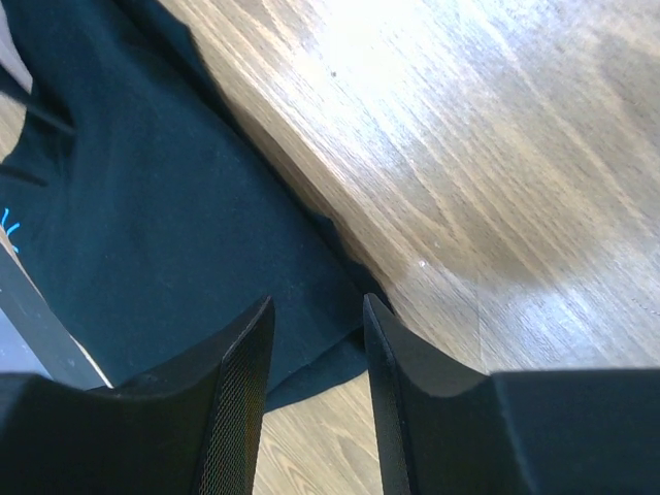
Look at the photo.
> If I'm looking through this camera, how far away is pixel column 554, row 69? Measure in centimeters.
12.1 cm.
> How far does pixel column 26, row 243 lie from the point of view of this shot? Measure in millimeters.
322 mm.
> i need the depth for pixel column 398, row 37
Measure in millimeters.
140 mm.
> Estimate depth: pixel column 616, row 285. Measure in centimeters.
13.4 cm.
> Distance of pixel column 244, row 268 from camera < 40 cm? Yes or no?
Yes.
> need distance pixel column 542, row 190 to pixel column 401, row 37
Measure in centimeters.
7.1 cm.
